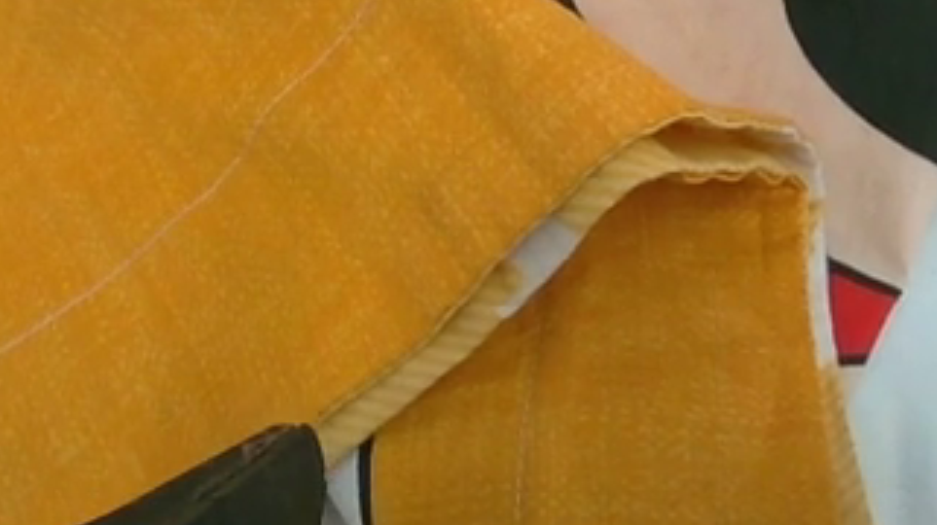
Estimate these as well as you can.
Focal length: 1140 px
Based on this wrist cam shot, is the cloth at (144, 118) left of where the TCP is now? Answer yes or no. Yes
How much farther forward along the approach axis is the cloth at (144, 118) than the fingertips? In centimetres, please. 6.9 cm
